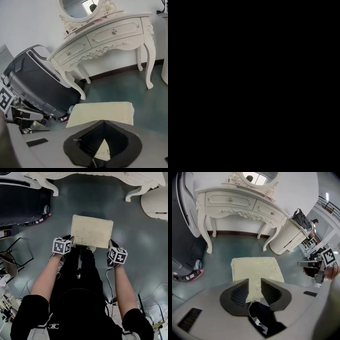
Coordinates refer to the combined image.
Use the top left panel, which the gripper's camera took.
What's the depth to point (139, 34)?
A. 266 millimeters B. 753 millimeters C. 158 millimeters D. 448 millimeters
A

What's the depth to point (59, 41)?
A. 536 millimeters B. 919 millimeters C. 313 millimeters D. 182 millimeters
B

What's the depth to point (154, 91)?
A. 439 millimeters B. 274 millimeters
A

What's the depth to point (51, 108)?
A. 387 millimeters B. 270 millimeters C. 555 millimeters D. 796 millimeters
D

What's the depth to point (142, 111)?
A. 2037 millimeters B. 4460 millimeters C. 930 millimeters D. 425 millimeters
D

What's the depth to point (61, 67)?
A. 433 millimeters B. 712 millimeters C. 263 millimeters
B

